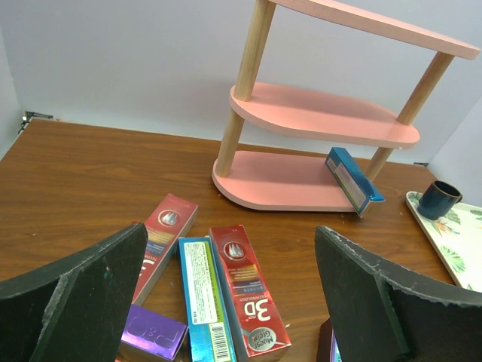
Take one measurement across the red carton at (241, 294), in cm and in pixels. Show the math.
Physical size ≈ 5.9 cm
Edges: (224, 299), (267, 288)
Size in pixels = √((267 - 224)² + (299 - 288)²) = 44 px
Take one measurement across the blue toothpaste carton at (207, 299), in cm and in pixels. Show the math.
Physical size ≈ 4.6 cm
Edges: (185, 302), (222, 298)
Size in pixels = √((222 - 185)² + (302 - 298)²) = 37 px
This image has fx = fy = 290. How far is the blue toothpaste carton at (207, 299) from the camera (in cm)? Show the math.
Distance from the camera = focal length × physical size / size in pixels = 290 × 4.6 / 37 = 36.1 cm
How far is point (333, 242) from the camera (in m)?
0.119
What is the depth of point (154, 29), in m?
0.591
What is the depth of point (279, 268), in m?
0.484
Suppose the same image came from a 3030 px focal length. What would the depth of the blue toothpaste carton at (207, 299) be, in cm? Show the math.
Distance from the camera = focal length × physical size / size in pixels = 3030 × 4.6 / 37 = 376.7 cm
